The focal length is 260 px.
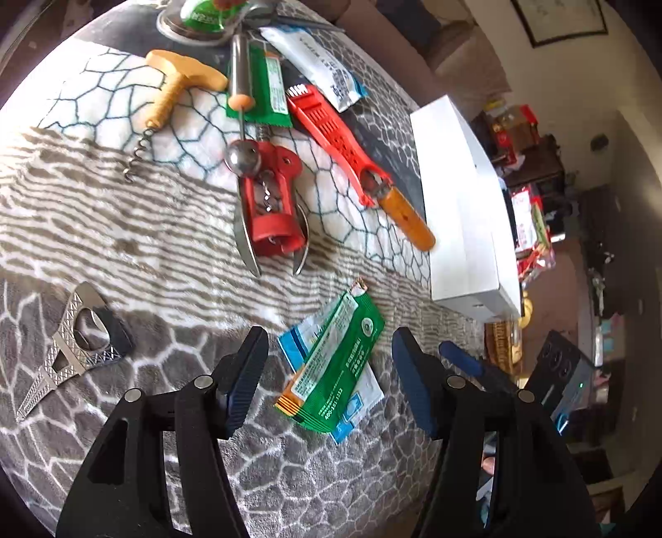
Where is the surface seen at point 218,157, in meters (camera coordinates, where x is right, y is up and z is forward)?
(-0.077, 0.076, 0.155)

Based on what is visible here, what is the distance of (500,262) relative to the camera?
52.4 cm

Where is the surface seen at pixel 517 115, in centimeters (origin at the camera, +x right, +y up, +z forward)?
(164.0, 131.2, 146.6)

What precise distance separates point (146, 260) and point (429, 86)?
1289mm

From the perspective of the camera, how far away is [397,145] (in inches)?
14.43

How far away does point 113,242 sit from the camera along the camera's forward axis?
0.101 metres

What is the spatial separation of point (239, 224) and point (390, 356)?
0.193 m

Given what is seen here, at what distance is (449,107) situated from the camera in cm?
38.0

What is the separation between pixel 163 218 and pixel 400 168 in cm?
32.5

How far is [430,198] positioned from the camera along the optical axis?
378 millimetres

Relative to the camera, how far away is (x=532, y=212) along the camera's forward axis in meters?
0.580

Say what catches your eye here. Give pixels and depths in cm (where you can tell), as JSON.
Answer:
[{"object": "white sachet", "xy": [319, 70], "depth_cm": 23.2}, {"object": "blue-and-white sachet", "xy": [360, 397], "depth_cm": 20.2}, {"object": "wooden T-handle corkscrew", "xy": [170, 95], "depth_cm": 12.0}, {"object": "metal bottle opener", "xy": [70, 348]}, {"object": "orange-handled red peeler", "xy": [352, 162], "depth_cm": 24.6}, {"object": "red winged corkscrew", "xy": [269, 207], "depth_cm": 16.3}]

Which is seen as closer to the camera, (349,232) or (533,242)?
(349,232)

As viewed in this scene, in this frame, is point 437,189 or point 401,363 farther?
point 437,189

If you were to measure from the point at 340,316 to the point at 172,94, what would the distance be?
0.210 m

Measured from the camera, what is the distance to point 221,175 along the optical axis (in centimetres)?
15.5

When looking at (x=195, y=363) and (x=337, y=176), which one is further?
(x=337, y=176)

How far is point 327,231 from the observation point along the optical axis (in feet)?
0.710
